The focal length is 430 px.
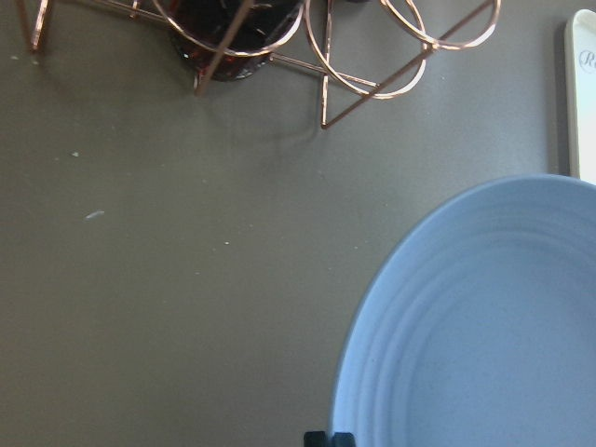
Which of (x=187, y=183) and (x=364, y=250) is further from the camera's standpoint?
(x=364, y=250)

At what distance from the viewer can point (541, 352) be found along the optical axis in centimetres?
20.6

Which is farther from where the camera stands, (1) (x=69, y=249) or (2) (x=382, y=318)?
(1) (x=69, y=249)

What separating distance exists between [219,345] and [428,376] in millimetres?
122

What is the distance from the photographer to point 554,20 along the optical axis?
1.460ft

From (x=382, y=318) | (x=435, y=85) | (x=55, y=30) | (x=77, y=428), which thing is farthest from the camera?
(x=435, y=85)

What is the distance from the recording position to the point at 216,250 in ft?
0.870

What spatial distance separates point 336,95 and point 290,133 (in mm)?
51

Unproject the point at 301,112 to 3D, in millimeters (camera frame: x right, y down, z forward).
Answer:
(2, -80, 304)

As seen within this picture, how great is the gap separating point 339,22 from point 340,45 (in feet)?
0.060

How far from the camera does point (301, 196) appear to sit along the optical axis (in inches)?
11.60

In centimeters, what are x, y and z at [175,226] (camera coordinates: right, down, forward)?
(-7.3, 0.0, 25.7)

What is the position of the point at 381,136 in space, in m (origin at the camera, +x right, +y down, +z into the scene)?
(0.063, -0.068, 0.330)

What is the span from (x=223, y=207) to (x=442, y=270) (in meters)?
0.138

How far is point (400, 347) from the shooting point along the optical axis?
0.195 metres

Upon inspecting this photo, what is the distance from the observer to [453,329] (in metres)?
0.202

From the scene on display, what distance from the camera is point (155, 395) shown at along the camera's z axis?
238 mm

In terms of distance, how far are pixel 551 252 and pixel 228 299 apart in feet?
0.580

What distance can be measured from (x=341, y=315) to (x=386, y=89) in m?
0.177

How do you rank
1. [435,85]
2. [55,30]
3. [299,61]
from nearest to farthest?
[55,30] < [299,61] < [435,85]

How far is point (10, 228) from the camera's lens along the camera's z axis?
22.1 cm

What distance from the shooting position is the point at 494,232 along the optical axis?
202mm

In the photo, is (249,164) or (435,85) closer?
(249,164)
